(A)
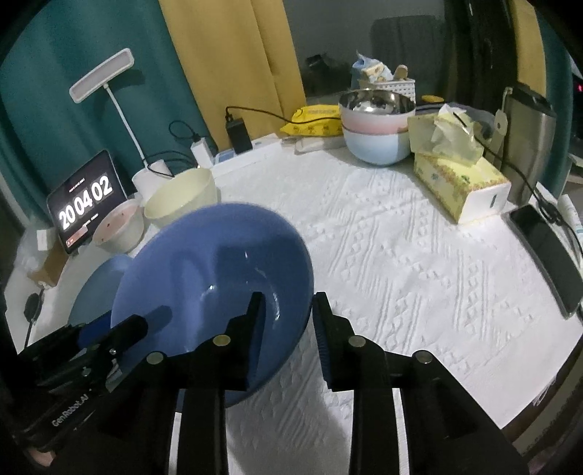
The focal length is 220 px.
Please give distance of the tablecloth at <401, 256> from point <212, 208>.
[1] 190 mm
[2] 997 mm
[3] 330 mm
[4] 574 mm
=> 1
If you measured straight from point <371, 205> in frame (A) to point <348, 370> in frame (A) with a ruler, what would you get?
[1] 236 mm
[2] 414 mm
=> 1
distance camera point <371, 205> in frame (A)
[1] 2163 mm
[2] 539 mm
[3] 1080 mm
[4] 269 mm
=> 4
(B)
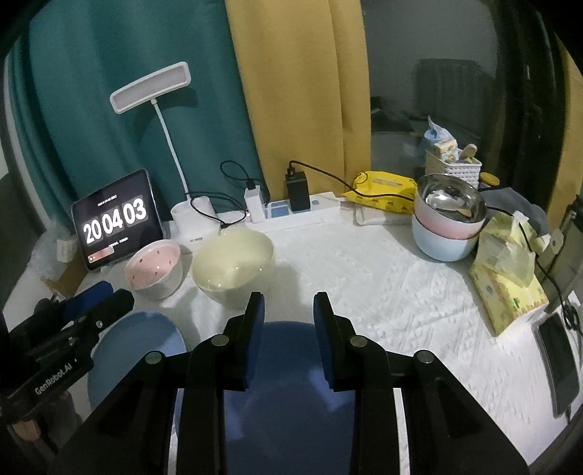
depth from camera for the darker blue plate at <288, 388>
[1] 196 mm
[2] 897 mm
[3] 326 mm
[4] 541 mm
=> 1
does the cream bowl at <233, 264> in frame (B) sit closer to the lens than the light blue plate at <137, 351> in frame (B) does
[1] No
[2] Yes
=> 1
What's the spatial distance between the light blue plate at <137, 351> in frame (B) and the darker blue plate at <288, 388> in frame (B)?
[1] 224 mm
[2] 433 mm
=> 1
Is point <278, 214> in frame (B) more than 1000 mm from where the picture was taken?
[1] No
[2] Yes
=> 1
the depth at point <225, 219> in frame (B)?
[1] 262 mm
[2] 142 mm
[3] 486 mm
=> 3
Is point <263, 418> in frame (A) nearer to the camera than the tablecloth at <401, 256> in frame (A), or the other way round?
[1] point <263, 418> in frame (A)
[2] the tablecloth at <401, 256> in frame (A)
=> 1
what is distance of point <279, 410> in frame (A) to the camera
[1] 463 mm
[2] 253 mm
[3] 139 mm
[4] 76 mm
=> 3
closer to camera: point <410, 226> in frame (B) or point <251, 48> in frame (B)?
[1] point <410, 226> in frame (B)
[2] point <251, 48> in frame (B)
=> 2
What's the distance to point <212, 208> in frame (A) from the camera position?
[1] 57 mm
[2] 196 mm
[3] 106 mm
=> 2
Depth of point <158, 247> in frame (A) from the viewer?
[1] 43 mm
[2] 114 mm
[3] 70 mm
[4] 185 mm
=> 4
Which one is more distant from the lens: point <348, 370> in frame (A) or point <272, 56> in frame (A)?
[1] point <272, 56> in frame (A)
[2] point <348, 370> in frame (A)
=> 1
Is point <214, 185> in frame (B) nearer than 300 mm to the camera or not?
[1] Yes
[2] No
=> 2
